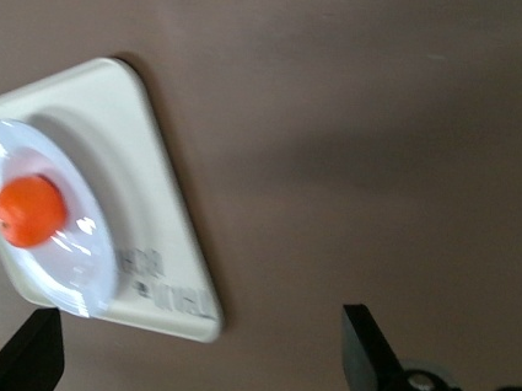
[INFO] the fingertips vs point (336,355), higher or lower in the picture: higher
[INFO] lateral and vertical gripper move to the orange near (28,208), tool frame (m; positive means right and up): -0.19, -0.04
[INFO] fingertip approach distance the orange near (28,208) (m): 0.31
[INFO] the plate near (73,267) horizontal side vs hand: left
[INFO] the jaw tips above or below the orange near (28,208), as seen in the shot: below
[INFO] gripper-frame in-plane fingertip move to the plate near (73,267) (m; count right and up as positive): -0.17, -0.13
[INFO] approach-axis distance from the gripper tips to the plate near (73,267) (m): 0.37
